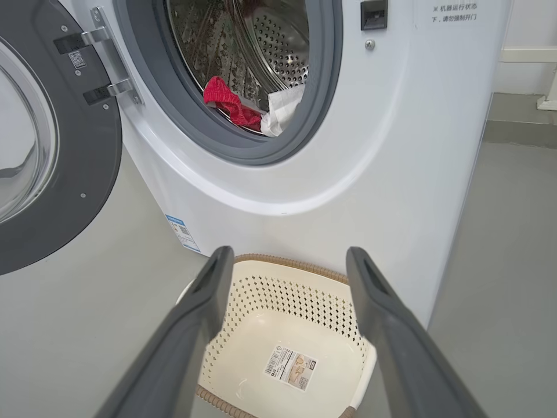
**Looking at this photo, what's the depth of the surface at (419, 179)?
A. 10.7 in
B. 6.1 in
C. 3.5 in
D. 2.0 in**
A. 10.7 in

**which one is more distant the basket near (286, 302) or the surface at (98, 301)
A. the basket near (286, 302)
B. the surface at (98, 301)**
B. the surface at (98, 301)

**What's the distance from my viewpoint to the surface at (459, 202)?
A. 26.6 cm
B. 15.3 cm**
A. 26.6 cm

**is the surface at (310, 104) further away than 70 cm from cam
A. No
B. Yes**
A. No

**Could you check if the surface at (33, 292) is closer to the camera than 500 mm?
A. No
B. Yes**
A. No

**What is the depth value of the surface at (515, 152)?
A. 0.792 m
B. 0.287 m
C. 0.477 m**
A. 0.792 m

